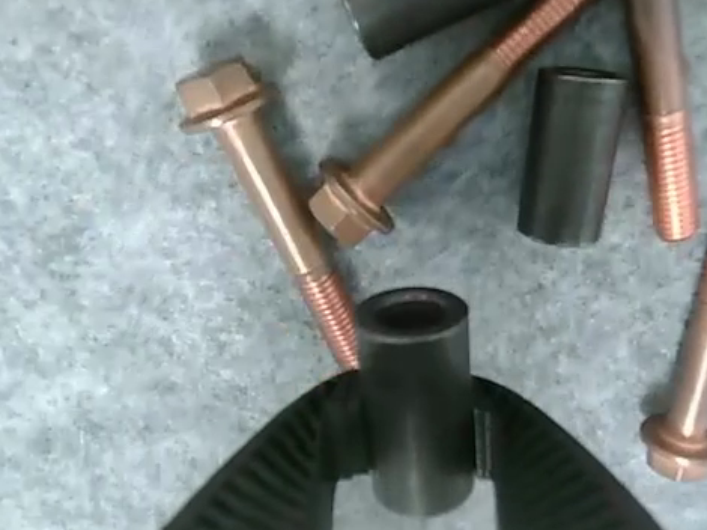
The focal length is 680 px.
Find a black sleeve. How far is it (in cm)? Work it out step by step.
Position in the image: (414, 369)
Opposite edges: (410, 286), (425, 515)
Span in the image = √((425 − 410)² + (515 − 286)²) = 229 px
Physical span ≈ 3.9 cm
Distance = focal length × physical span / span in the image = 680 × 3.9 / 229 = 11.6 cm
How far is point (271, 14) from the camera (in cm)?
13.8
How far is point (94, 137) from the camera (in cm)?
14.6
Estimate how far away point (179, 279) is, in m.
0.160
